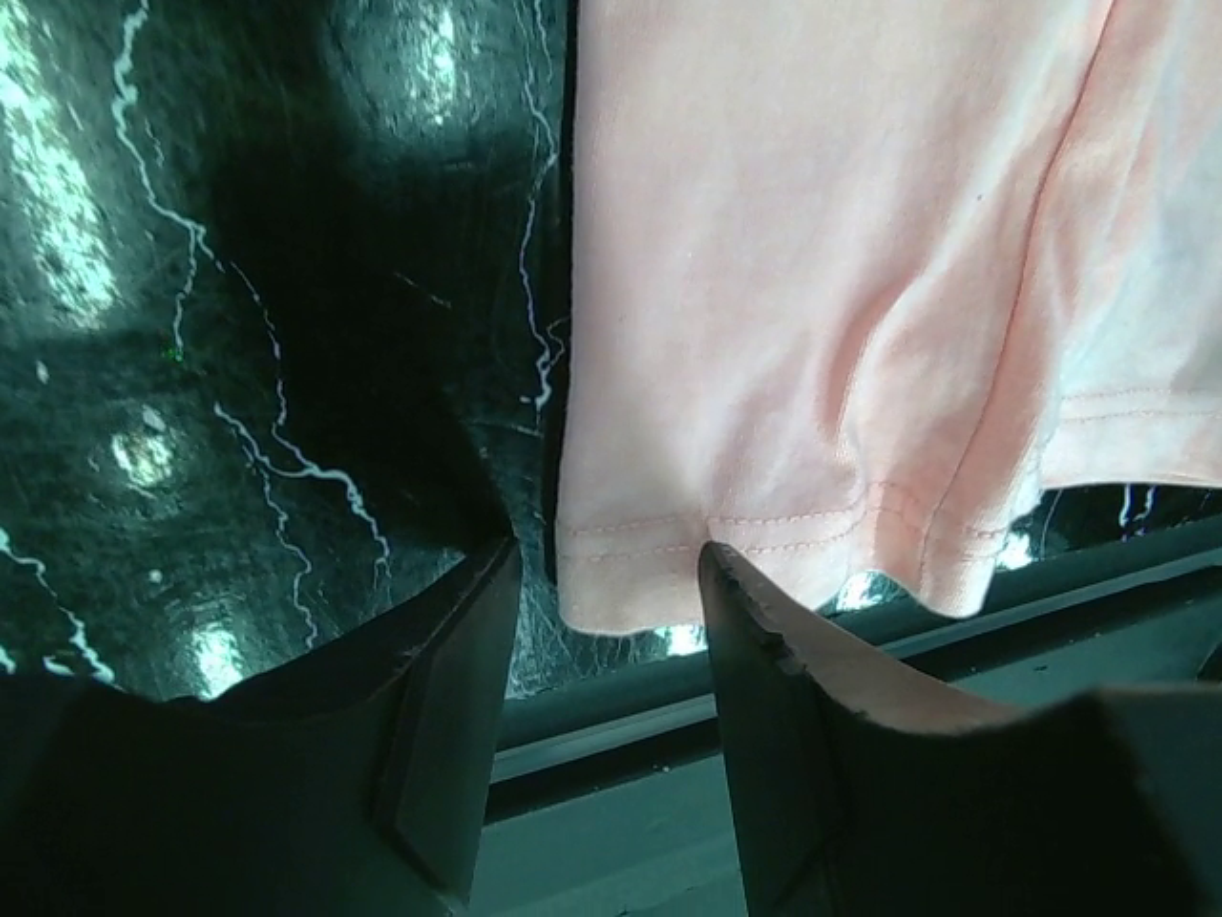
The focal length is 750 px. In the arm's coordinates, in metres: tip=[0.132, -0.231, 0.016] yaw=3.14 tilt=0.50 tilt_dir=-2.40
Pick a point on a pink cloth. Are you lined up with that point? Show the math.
Pink cloth: pixel (898, 247)
Where the gripper would land: (604, 562)
Gap right in the image ≈ 0.060 m
Gap up in the image ≈ 0.058 m
Image right, in the arm's axes = (cos(yaw), sin(yaw)) = (cos(3.14), sin(3.14)) = (-1.000, 0.002)
Image up, in the arm's axes = (-sin(yaw), cos(yaw)) = (-0.002, -1.000)
Move = gap right × image right + gap up × image up = 0.060 × (-1.000, 0.002) + 0.058 × (-0.002, -1.000) = (-0.060, -0.058) m
Target = tip + move = (0.132, -0.231) + (-0.060, -0.058) = (0.072, -0.289) m
Distance to move = √((-0.060)² + (-0.058)²) = 0.083 m
Lined up (within 0.02 m)? 0.083 ≥ 0.02, so no
